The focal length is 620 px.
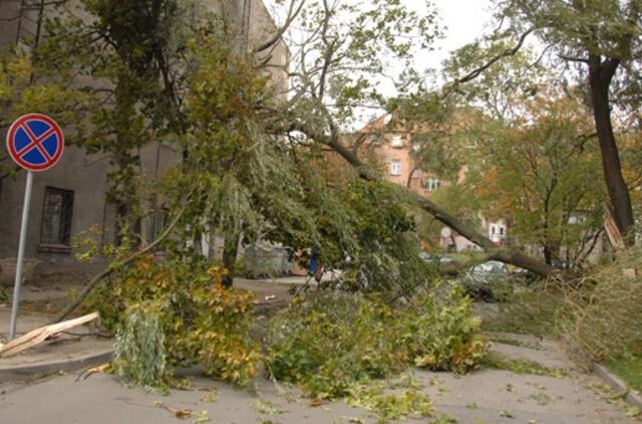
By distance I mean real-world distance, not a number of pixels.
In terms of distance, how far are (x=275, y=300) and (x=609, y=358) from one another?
622cm

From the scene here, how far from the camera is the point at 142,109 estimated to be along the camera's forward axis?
12742 mm

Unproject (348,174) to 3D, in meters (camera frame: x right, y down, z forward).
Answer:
(0.57, -0.78, 12.84)

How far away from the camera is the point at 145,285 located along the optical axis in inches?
298

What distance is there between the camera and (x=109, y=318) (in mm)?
8203

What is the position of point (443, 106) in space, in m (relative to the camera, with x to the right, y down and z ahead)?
(3.33, -2.87, 16.88)

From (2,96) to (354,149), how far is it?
827 cm

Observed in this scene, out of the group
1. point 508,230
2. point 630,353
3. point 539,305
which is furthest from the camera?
point 508,230

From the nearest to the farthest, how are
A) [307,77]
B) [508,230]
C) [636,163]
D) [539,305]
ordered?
[539,305] < [307,77] < [636,163] < [508,230]

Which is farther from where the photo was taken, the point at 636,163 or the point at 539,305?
the point at 636,163

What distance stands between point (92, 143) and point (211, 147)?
457 cm

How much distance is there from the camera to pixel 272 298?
12969 millimetres

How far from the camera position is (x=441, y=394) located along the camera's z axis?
721 cm

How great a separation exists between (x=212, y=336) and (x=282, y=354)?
986 mm

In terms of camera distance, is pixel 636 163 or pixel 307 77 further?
pixel 636 163

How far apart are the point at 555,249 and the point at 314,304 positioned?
32.7 ft

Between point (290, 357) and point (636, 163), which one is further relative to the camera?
point (636, 163)

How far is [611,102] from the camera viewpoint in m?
17.8

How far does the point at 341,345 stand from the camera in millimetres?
8102

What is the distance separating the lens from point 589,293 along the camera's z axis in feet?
32.4

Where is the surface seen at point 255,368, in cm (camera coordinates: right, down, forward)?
(-71, 168, 669)

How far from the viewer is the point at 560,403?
699 centimetres

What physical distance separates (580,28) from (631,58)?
2.08 m
